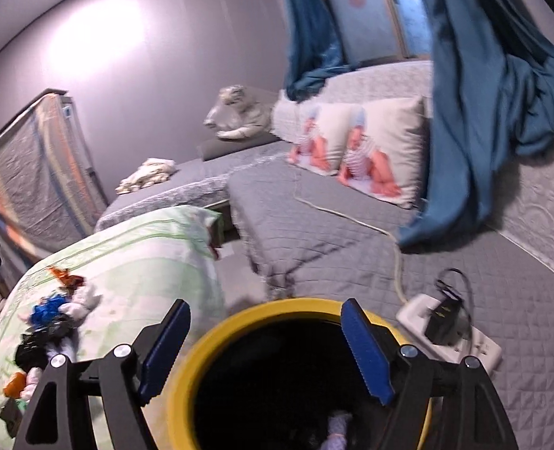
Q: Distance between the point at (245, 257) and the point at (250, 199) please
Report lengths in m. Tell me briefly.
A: About 0.51m, straight-line.
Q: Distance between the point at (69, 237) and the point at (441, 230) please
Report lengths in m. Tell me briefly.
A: About 2.47m, straight-line.
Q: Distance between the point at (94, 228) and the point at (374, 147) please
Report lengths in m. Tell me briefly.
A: About 2.13m, straight-line.
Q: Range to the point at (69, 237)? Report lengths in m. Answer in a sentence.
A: I'd estimate 1.57m.
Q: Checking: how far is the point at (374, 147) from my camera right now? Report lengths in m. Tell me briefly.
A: Looks like 0.78m.
